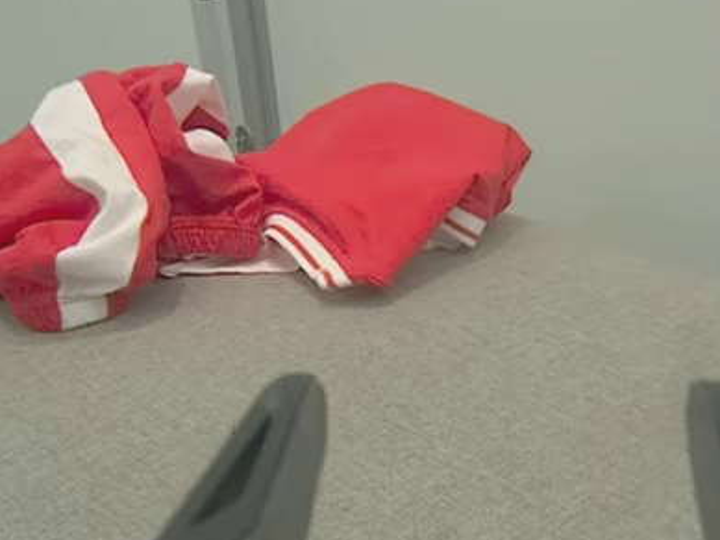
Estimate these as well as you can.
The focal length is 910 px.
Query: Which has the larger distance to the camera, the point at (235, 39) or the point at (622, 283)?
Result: The point at (235, 39) lies farther out.
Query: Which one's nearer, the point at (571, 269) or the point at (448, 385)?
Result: It's the point at (448, 385).
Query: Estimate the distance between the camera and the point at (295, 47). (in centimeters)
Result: The depth is 115.0 centimeters.
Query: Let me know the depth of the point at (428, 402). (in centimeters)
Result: Its depth is about 37.1 centimeters.
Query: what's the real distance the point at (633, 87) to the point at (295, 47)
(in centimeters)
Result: Estimated: 48.4 centimeters.
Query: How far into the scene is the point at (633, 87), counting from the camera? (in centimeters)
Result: It's about 80.2 centimeters away.
